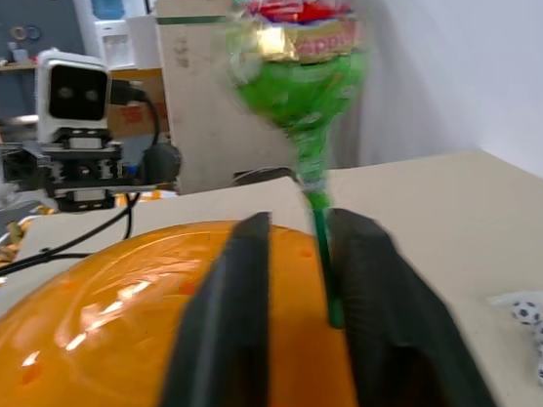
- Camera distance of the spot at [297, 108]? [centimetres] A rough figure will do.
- Maybe 10 cm.
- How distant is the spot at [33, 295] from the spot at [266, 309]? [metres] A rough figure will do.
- Approximately 0.10 m.
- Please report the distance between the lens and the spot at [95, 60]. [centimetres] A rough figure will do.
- 29 cm.
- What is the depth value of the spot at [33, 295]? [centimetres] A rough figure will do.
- 13 cm or so.
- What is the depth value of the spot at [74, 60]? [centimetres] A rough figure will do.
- I'd say 28 cm.
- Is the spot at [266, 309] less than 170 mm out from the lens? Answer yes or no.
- yes
